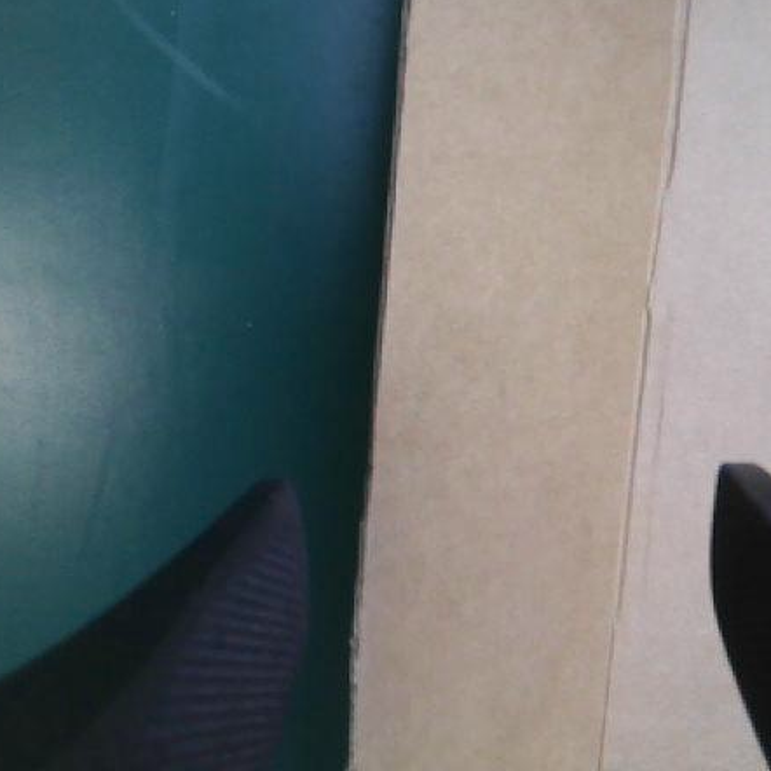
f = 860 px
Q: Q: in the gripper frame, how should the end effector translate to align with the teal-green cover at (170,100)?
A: left 8.7 centimeters, up 4.3 centimeters
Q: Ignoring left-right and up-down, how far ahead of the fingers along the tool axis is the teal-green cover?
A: about 13.3 centimeters
